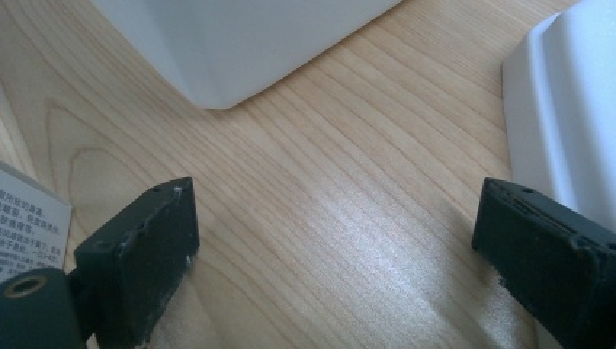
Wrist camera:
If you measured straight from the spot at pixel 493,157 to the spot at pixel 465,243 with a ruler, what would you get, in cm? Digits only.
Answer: 3.6
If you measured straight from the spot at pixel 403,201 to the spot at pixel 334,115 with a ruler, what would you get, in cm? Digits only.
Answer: 4.2
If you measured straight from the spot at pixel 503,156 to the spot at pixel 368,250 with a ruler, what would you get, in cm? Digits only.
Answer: 6.2
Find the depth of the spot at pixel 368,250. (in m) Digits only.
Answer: 0.098
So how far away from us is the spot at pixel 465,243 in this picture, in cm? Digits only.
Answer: 9.9
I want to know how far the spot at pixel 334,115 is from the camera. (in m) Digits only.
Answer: 0.122
